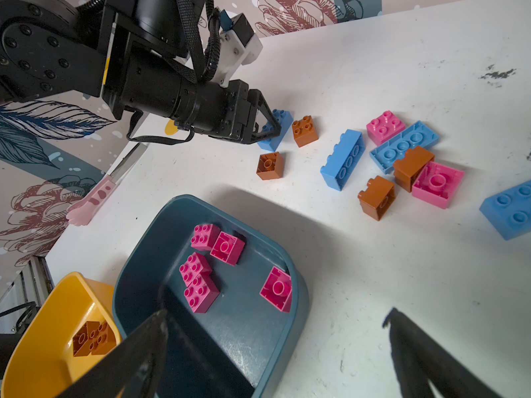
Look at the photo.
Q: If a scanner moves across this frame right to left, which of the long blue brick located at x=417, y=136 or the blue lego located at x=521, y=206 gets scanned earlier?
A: the blue lego
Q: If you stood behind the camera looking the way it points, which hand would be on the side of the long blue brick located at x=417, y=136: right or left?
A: right
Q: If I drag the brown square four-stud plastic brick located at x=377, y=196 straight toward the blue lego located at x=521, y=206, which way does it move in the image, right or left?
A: right
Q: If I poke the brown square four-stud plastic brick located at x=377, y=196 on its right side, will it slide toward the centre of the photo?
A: yes
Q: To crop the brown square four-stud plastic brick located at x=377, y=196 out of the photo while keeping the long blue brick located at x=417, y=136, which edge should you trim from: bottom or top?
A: bottom
